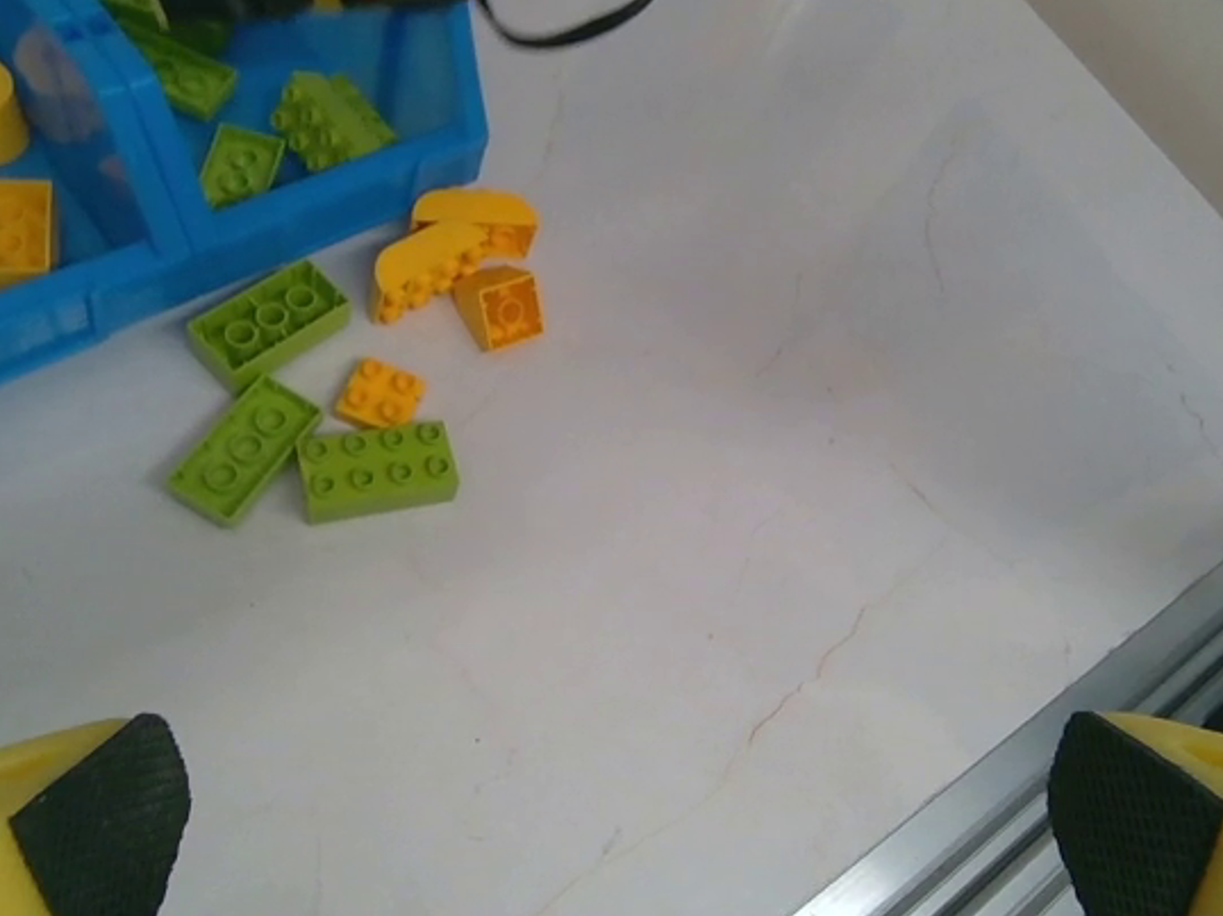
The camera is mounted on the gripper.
> What's the minimum gripper opening that fits around the small orange brick located at <383, 394> in cm?
3.2 centimetres.
